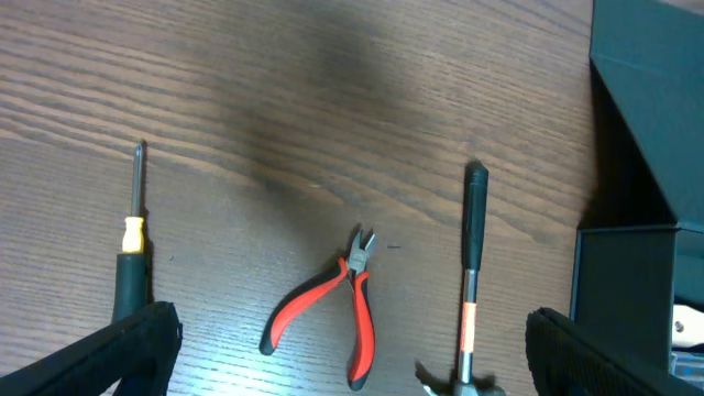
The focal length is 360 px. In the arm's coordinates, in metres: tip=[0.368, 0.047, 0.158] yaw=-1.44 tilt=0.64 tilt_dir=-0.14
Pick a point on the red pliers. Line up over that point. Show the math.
Red pliers: pixel (350, 268)
Where the gripper would land: (308, 279)
Offset right in the image ≈ 0.029 m
Offset up in the image ≈ 0.007 m
Image right, in the arm's axes = (cos(yaw), sin(yaw)) = (cos(-1.44), sin(-1.44)) = (0.130, -0.991)
Image up, in the arm's axes = (-sin(yaw), cos(yaw)) = (0.991, 0.130)
Move = offset right × image right + offset up × image up = 0.029 × (0.130, -0.991) + 0.007 × (0.991, 0.130) = (0.011, -0.028) m
New position = tip + move = (0.368, 0.047) + (0.011, -0.028) = (0.379, 0.019) m
Distance to move = √(0.011² + (-0.028)²) = 0.030 m
Already lined up (within 0.02 m)? 0.030 ≥ 0.02, so no
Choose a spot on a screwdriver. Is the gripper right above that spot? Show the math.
Screwdriver: pixel (133, 259)
Where the gripper would land: (308, 279)
Offset right in the image ≈ -0.112 m
Offset up in the image ≈ 0.014 m
Image right, in the arm's axes = (cos(yaw), sin(yaw)) = (cos(-1.44), sin(-1.44)) = (0.130, -0.991)
Image up, in the arm's axes = (-sin(yaw), cos(yaw)) = (0.991, 0.130)
Move = offset right × image right + offset up × image up = -0.112 × (0.130, -0.991) + 0.014 × (0.991, 0.130) = (-0.001, 0.113) m
New position = tip + move = (0.368, 0.047) + (-0.001, 0.113) = (0.367, 0.160) m
Distance to move = √((-0.001)² + 0.113²) = 0.113 m
Lined up (within 0.02 m)? 0.113 ≥ 0.02, so no
